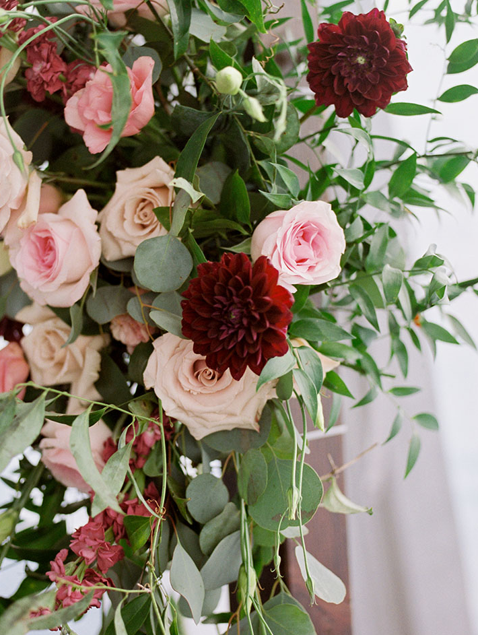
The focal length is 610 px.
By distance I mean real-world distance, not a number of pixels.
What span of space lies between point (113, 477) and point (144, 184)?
0.21 m

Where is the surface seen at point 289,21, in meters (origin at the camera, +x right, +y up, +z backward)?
(0.05, 0.31, -0.64)

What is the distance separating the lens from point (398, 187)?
1.55 feet

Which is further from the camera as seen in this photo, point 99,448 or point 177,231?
point 99,448

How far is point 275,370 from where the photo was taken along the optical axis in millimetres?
338

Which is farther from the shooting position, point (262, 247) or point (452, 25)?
point (452, 25)

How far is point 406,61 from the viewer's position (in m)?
0.40

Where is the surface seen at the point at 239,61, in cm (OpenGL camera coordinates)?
(0, 20, -49)

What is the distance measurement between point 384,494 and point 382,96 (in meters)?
0.42

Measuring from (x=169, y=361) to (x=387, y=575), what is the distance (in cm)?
41

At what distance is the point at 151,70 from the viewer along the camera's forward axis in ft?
1.33

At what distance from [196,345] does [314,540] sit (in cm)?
33

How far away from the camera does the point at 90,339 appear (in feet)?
1.55

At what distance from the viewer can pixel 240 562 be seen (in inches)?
17.0

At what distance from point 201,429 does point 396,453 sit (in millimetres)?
327

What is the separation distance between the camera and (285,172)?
39 centimetres

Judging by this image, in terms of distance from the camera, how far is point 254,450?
411mm

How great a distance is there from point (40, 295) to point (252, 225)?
16cm

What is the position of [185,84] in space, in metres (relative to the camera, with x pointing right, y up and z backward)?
(-0.05, 0.20, -0.52)

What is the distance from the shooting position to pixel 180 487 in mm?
452
